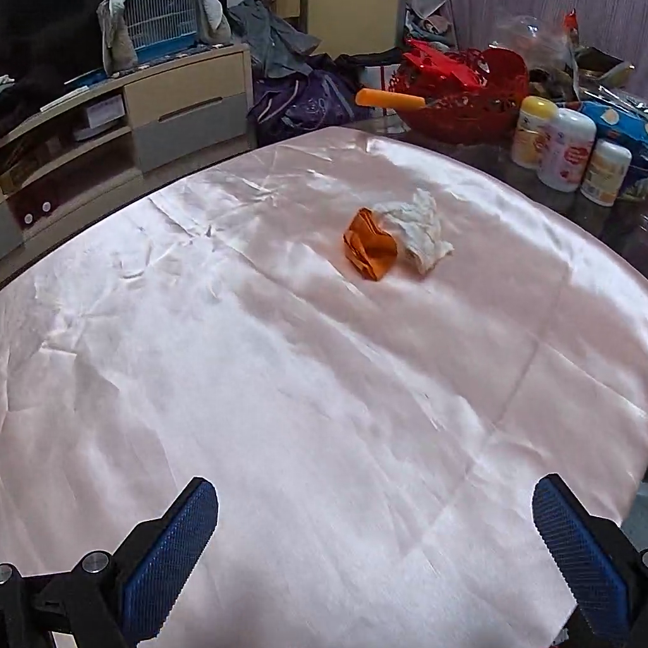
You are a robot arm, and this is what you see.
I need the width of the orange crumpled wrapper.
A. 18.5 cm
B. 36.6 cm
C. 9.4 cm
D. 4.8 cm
D.
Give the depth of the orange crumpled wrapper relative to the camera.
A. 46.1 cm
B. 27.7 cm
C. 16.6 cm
B.
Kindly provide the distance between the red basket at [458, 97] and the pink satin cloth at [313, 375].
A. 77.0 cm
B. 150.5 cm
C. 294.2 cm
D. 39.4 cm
D.
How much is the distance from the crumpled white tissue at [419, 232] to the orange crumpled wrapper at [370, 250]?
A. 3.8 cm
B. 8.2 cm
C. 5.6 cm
A.
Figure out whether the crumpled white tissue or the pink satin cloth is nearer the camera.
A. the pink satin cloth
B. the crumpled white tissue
A.
